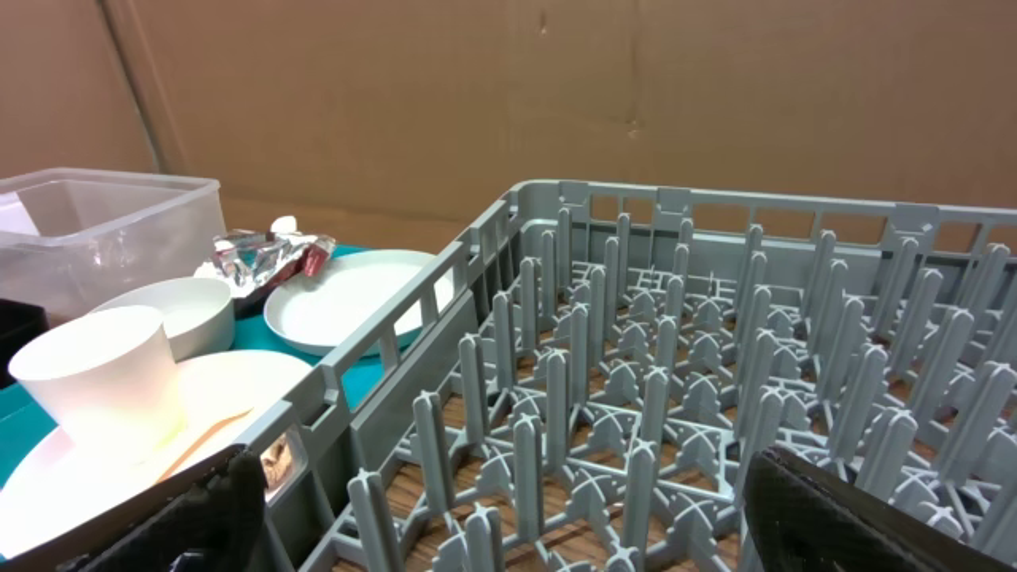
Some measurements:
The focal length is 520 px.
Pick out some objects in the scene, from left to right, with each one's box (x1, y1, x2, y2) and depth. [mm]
1. clear plastic container: [0, 168, 224, 324]; 455 mm
2. white plate: [0, 351, 311, 558]; 319 mm
3. white paper cup: [8, 307, 184, 462]; 297 mm
4. white bowl: [92, 276, 235, 362]; 481 mm
5. crumpled silver foil wrapper: [195, 230, 335, 299]; 532 mm
6. gray plastic dish rack: [240, 181, 1017, 572]; 338 mm
7. white plate: [264, 249, 454, 356]; 497 mm

